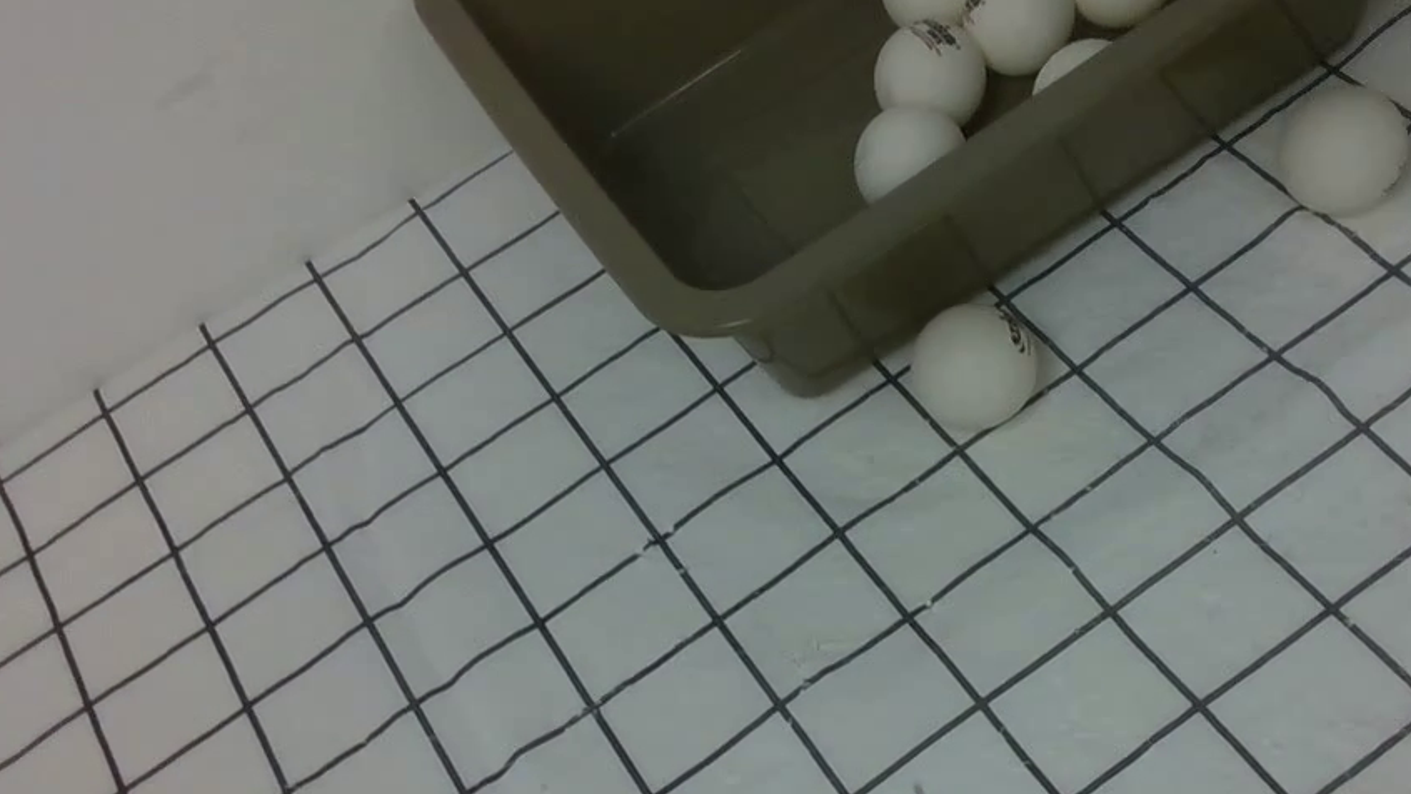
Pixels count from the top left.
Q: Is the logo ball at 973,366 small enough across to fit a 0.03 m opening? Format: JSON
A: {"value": false}
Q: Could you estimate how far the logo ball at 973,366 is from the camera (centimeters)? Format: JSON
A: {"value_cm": 46.9}
